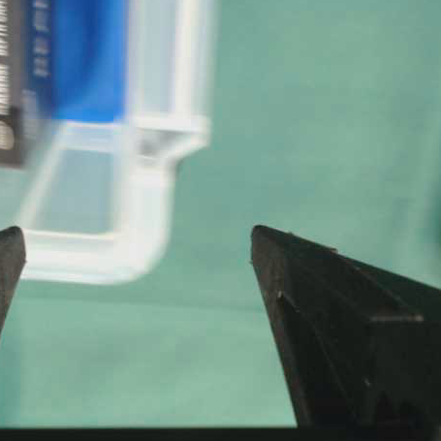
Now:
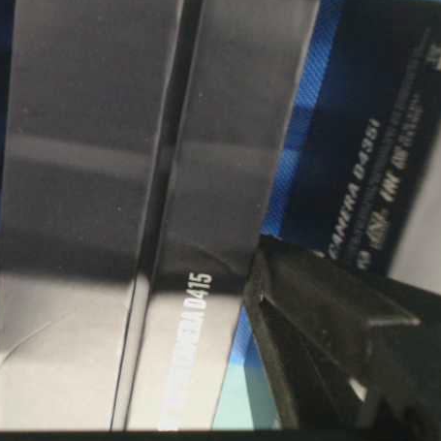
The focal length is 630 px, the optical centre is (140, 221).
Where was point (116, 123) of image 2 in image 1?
out of view
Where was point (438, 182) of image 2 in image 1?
out of view
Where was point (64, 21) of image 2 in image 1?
out of view
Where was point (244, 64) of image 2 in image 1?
out of view
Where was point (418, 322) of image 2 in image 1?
on the gripper
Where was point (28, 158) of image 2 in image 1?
out of view
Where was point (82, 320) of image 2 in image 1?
out of view
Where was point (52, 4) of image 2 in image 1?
out of view
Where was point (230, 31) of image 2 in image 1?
out of view
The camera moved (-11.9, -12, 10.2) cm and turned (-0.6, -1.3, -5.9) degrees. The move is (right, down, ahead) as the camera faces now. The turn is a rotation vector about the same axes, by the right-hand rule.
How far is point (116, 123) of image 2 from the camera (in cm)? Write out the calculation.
Match in image 1: out of view, so can't triangulate
Depth ≈ 11.7 cm
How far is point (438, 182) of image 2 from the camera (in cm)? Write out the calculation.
Match in image 1: out of view, so can't triangulate
Depth ≈ 11.1 cm
